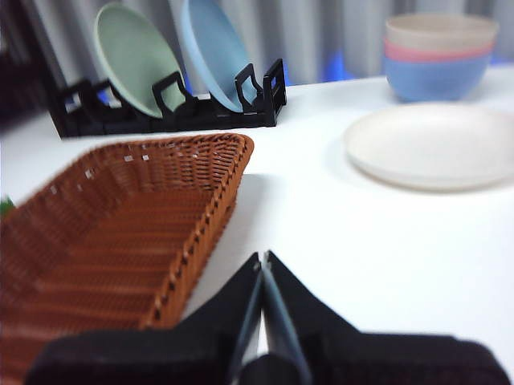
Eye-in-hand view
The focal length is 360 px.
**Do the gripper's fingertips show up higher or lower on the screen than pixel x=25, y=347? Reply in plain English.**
The gripper's fingertips are higher in the 2D image.

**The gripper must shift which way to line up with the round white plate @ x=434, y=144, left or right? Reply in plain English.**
The round white plate @ x=434, y=144? right.

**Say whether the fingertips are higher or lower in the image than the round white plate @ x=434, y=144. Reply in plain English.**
The fingertips are lower in the image.

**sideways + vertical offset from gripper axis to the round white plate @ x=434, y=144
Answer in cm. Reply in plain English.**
It's 20.3 cm to the right and 3.3 cm down.

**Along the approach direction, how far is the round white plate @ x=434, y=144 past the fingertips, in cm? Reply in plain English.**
Something like 31.9 cm.

